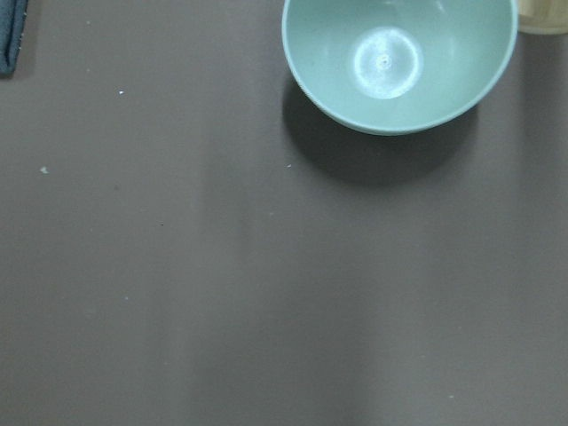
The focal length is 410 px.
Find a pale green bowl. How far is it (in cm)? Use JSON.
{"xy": [391, 67], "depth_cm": 31.0}
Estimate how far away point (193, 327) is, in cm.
30.9
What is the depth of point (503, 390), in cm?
27.3
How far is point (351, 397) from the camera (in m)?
0.286
